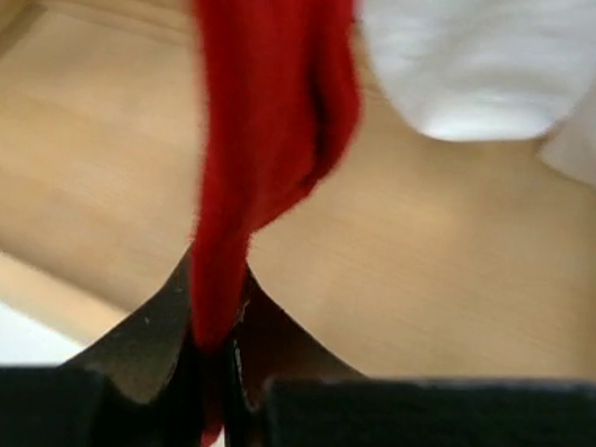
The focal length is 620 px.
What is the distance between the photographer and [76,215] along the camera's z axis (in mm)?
378

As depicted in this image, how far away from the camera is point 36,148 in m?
0.41

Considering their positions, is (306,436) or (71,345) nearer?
(306,436)

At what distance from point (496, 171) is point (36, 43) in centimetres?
35.2

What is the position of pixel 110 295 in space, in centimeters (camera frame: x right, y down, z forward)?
(-10.8, 4.2, 35.0)

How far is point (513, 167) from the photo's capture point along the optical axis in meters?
0.38

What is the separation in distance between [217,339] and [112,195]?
0.30 m

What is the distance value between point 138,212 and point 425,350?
184mm

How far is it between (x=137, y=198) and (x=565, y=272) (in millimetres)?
248

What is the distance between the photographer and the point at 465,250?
13.84 inches

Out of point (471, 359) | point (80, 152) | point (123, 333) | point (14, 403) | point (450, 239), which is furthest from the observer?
point (80, 152)

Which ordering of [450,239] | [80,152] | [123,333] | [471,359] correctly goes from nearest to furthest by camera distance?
[123,333] → [471,359] → [450,239] → [80,152]

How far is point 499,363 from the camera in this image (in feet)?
1.05

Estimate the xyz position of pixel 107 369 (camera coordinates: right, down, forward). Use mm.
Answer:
(-24, 18, 76)

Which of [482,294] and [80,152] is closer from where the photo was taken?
[482,294]

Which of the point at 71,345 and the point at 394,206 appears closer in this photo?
the point at 71,345

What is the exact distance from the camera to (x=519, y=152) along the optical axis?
1.247 feet

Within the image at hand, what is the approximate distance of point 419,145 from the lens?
1.271 ft

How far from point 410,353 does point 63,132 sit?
269 millimetres

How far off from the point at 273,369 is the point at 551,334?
28.2 cm

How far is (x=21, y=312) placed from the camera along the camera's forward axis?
34.8cm

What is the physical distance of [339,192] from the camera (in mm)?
374

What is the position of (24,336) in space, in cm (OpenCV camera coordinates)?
(-15.7, 6.5, 34.4)
